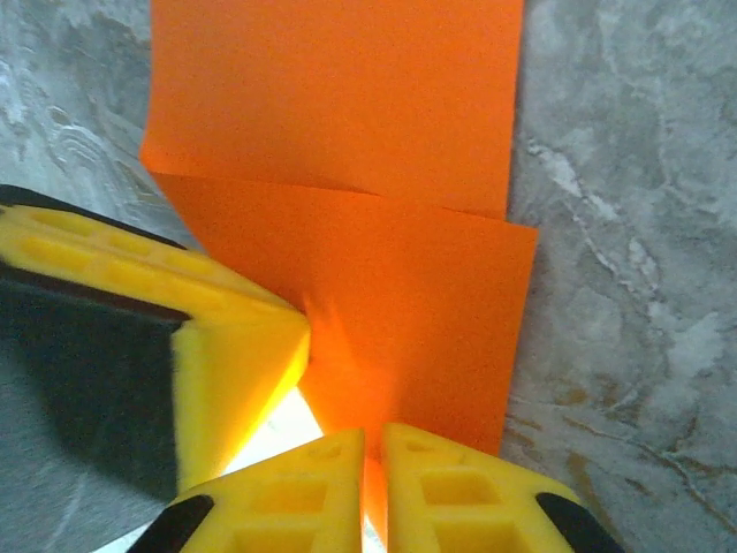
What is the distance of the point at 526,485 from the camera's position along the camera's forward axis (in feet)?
0.214

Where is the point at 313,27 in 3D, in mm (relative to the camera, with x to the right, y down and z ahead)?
(-11, -51, 90)

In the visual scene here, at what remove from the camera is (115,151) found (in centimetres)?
14.2

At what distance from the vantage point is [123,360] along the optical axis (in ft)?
0.220

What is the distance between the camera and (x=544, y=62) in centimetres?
6.9

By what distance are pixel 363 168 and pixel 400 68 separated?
0.020 meters

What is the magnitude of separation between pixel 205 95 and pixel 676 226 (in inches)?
4.12

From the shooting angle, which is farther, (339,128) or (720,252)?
(339,128)

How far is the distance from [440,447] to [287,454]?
0.027 metres

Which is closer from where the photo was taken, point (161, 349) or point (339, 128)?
point (161, 349)

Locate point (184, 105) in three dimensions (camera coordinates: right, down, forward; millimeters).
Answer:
(-48, -45, 116)

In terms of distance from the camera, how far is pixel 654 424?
69 mm

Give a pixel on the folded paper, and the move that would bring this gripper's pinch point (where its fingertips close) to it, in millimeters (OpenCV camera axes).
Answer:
(346, 149), offset (-6, -61, -2)

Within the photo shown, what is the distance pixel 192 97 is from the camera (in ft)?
0.375

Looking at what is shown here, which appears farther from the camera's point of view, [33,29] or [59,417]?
[33,29]

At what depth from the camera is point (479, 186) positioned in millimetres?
77

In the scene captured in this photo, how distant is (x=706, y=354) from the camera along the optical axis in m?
0.064

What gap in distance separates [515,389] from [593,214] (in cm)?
3.3
